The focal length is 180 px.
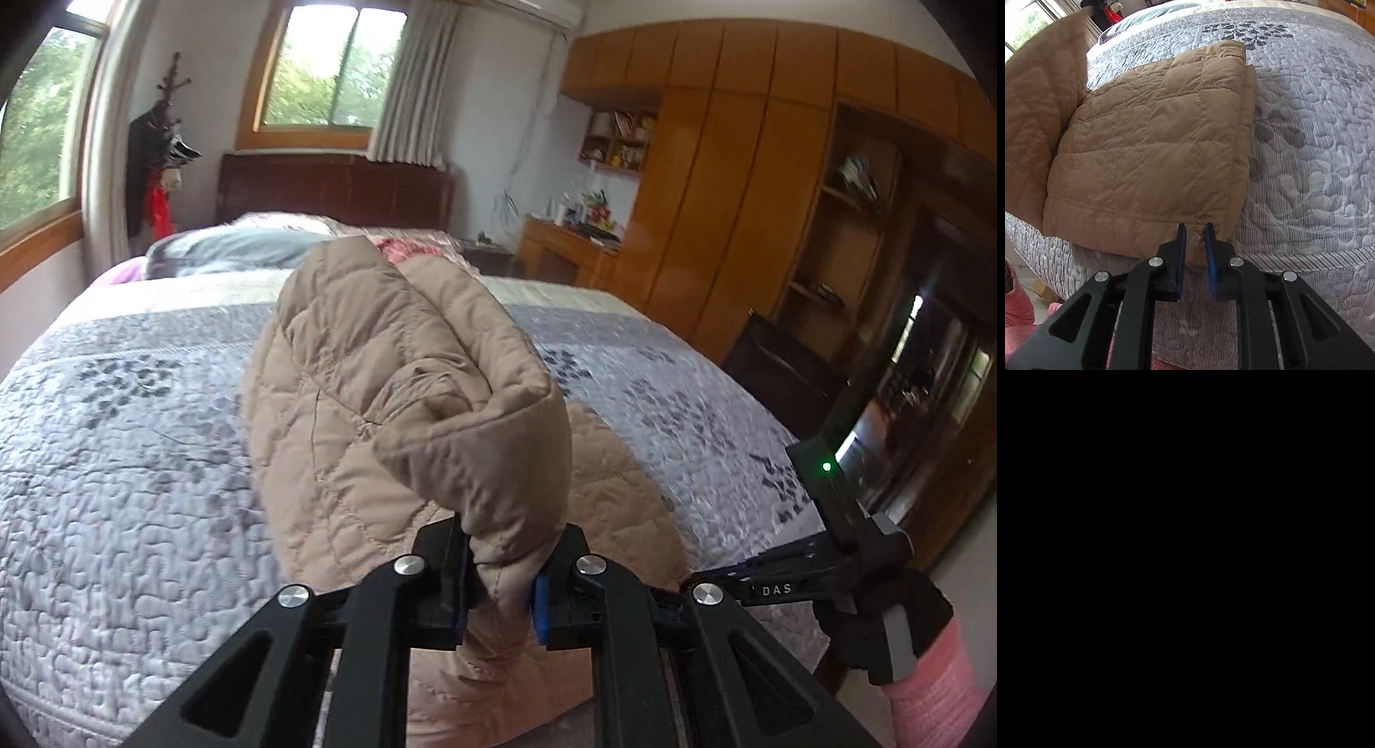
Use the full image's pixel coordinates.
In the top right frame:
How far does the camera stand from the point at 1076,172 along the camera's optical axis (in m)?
0.171

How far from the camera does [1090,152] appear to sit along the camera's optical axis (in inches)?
6.82

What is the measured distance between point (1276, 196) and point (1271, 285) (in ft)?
0.326

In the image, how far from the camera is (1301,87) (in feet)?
0.550

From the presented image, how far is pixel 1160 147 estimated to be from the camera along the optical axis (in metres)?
0.146

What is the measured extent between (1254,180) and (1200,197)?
62 mm

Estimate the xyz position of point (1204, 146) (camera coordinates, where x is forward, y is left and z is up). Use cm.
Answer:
(13.4, -1.1, 3.0)

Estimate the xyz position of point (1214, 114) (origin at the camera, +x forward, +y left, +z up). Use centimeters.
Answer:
(13.7, -2.0, 5.9)

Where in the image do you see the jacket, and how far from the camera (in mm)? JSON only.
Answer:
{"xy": [1151, 148], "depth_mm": 148}

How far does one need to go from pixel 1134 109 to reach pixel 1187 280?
0.183 m

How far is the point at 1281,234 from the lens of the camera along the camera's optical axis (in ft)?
0.440

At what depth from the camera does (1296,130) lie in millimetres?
156

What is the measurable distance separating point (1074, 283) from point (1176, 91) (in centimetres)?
29.1

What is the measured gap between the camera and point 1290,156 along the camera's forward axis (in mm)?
152

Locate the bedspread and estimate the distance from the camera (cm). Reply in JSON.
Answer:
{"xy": [1336, 142], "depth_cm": 13.5}

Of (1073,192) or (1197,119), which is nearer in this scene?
(1197,119)

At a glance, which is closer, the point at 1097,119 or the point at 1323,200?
the point at 1323,200

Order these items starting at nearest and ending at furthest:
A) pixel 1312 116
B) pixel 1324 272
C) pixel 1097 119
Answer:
pixel 1324 272 → pixel 1312 116 → pixel 1097 119

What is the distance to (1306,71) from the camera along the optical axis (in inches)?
6.79
